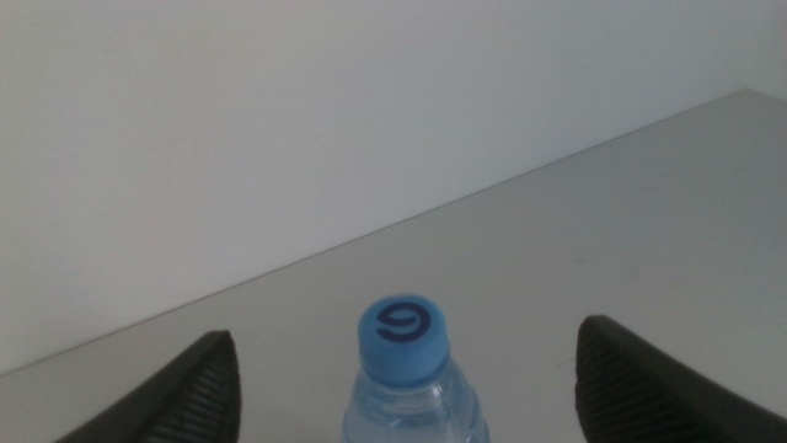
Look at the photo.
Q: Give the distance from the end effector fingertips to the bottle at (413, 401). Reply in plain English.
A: 3.7 in.
